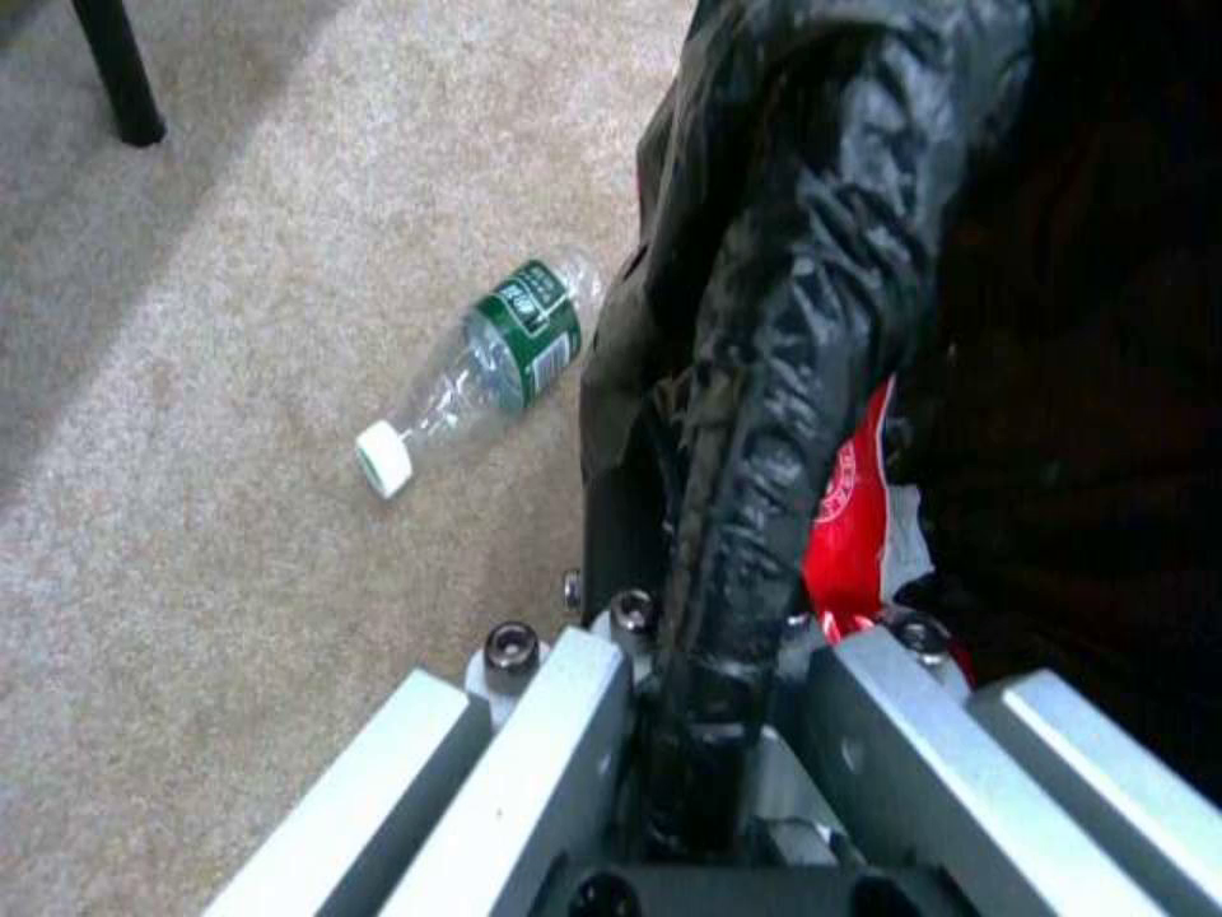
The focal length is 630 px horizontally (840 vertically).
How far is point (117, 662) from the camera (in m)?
0.315
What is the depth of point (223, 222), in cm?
41.6
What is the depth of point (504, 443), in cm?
42.5
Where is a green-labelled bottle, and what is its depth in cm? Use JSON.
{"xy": [490, 362], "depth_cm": 38.6}
